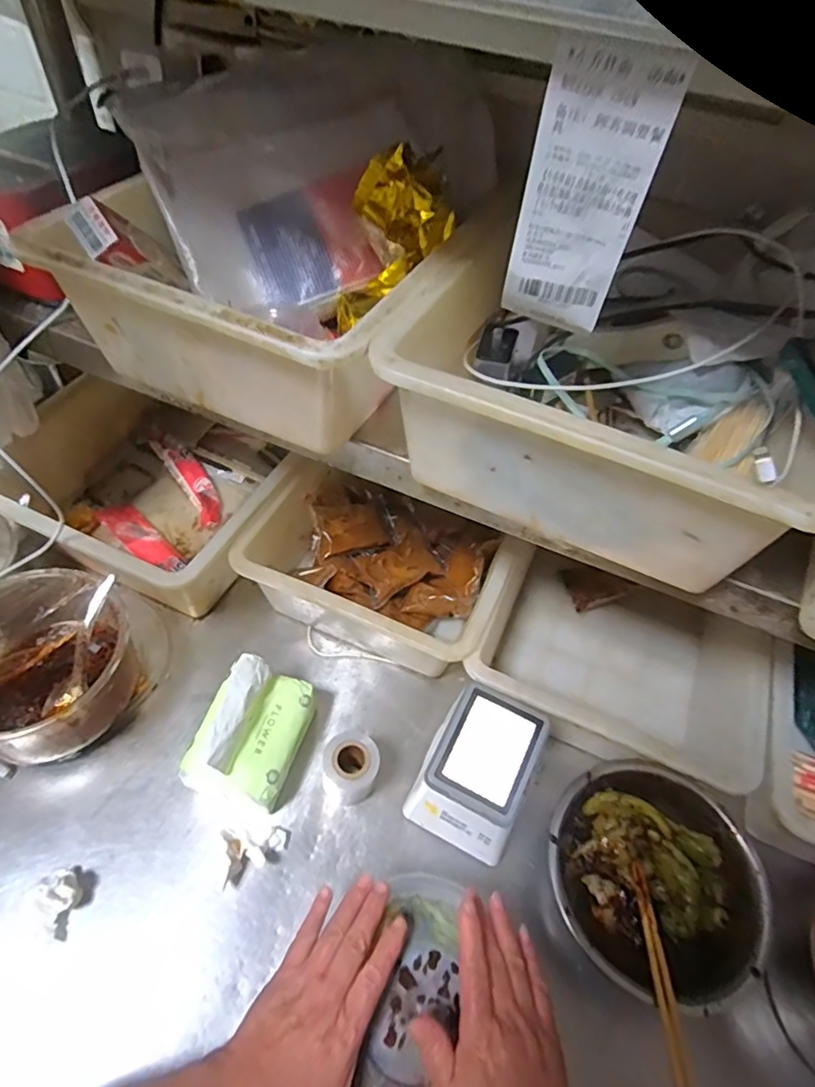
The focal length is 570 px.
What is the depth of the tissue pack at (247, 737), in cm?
54.4
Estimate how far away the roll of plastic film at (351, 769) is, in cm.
55.2
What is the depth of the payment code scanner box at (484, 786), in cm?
54.1
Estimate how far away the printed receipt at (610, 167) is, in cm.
27.8
